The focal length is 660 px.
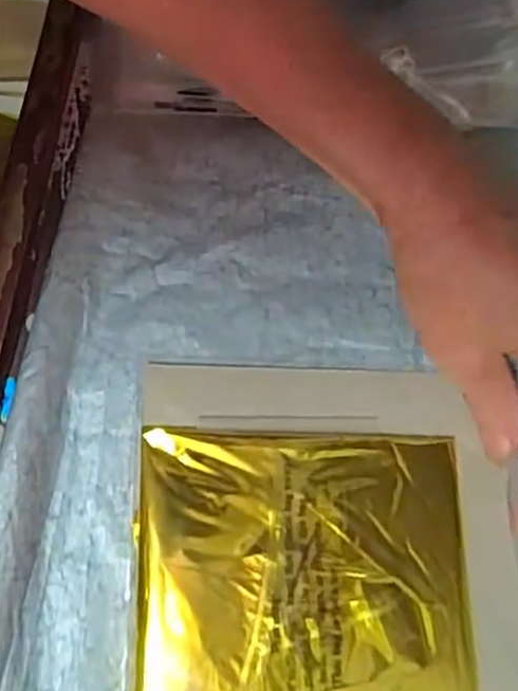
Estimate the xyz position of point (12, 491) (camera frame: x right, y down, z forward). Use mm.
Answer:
(-107, 59, 300)

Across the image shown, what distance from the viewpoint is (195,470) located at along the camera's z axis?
313 mm

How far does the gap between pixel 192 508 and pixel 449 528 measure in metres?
0.110

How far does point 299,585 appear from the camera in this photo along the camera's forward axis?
0.310 meters

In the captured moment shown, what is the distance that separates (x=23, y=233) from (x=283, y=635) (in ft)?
0.670

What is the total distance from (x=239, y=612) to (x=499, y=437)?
0.428 feet

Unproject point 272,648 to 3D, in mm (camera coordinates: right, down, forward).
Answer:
(2, 114, 305)

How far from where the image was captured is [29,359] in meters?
0.305

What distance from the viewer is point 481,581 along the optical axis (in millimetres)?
406

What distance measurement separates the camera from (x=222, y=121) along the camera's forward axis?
1.078 feet

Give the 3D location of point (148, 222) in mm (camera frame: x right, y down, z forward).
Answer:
(-55, -62, 322)

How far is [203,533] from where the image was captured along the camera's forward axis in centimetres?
31.0

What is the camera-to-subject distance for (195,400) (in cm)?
31.7

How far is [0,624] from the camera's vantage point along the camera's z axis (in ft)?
0.977

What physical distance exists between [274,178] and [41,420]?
0.525 feet

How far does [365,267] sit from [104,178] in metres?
0.136

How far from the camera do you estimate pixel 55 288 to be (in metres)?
0.311

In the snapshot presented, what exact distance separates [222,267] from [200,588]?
13.6cm
